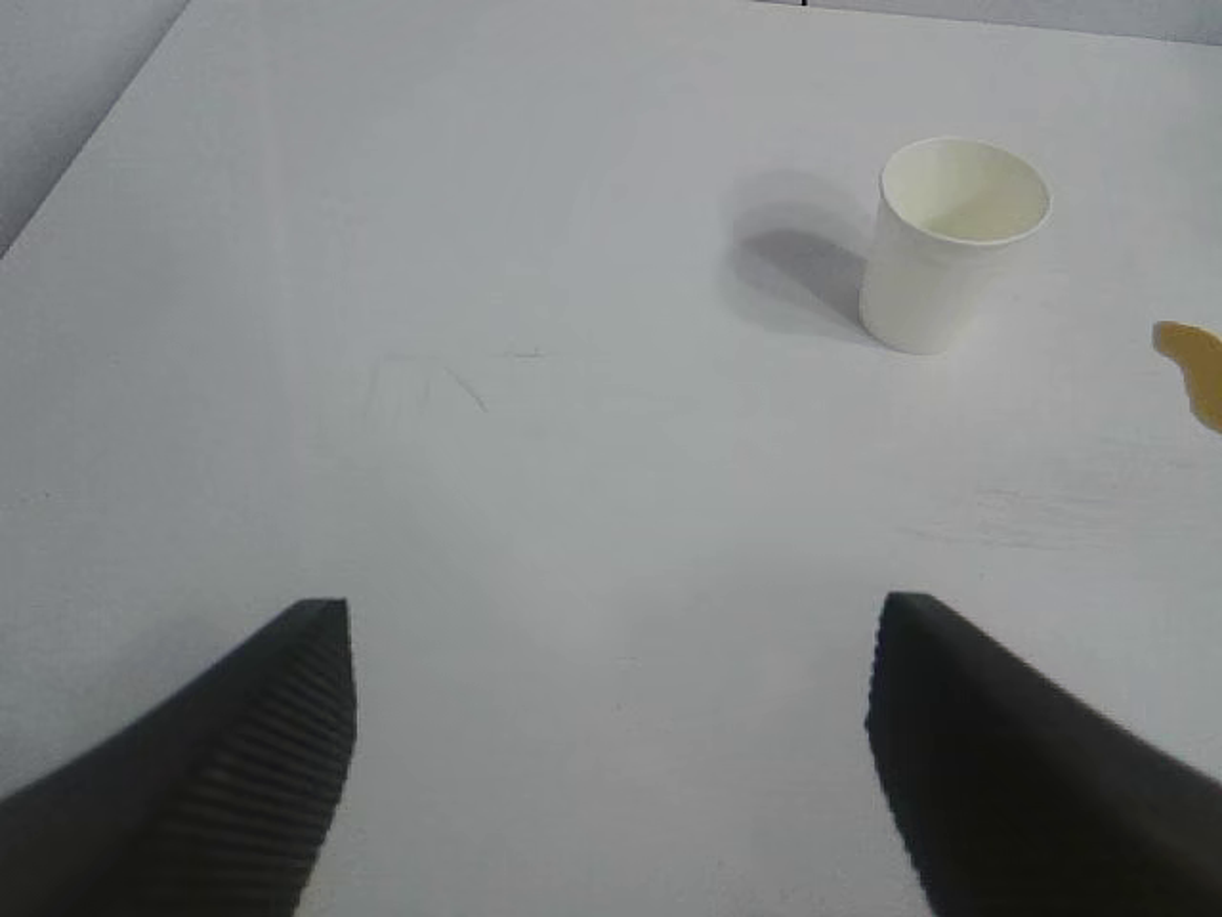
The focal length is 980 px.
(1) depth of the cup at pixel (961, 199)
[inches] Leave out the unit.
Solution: 18
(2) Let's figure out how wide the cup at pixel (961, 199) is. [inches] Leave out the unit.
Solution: 2
